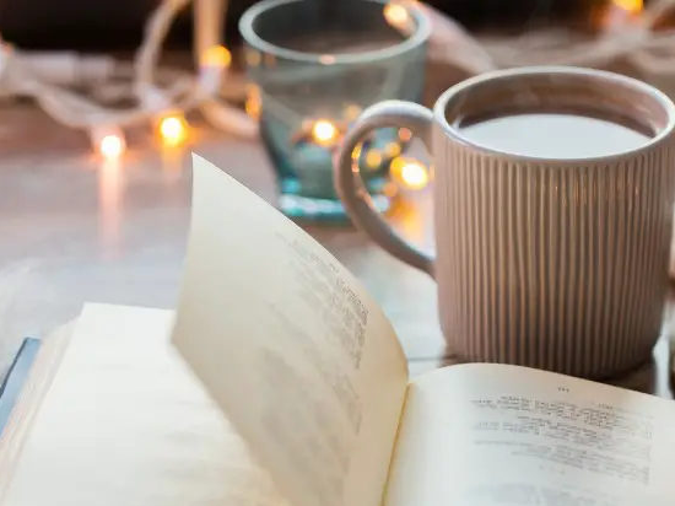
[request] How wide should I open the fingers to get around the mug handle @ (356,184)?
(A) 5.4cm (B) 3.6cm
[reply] (B) 3.6cm
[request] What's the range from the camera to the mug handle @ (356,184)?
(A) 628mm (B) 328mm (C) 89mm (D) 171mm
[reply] (A) 628mm
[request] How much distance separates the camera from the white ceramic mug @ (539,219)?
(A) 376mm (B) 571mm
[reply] (B) 571mm
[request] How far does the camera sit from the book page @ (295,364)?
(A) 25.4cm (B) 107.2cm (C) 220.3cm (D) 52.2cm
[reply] (D) 52.2cm
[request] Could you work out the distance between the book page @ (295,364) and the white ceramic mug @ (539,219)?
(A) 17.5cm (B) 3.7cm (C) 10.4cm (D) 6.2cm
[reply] (C) 10.4cm
